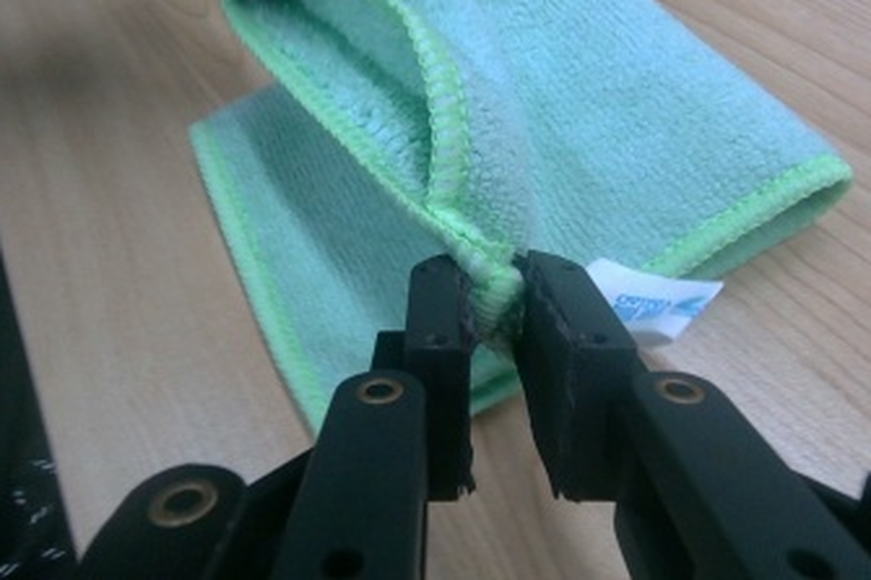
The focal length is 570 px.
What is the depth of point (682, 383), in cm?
6.9
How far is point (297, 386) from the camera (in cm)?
13.8
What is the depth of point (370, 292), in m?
0.136
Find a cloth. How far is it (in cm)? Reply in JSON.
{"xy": [568, 100], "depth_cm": 13.5}
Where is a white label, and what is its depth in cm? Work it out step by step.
Position in the image: (653, 305)
Opposite edges: (641, 344), (654, 277)
Apparent size = sqrt((654 - 641)^2 + (344 - 277)^2) = 68 px
Physical size ≈ 1.2 cm
Depth = focal length * physical size / apparent size = 570 * 1.2 / 68 = 10.1 cm
